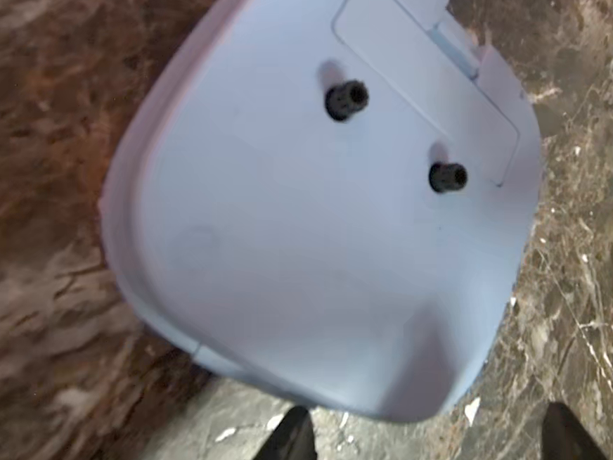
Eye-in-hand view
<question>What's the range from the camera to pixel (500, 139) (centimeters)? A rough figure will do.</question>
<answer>Roughly 11 centimeters</answer>
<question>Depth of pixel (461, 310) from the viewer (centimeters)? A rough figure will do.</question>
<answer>Roughly 11 centimeters</answer>
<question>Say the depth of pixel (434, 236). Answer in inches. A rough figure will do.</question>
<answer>Roughly 4 inches</answer>
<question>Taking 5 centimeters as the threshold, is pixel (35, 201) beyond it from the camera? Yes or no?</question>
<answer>Yes</answer>
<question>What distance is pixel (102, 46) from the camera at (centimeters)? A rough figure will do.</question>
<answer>Roughly 11 centimeters</answer>
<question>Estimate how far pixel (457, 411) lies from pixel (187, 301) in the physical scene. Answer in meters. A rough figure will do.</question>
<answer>Roughly 0.11 meters</answer>
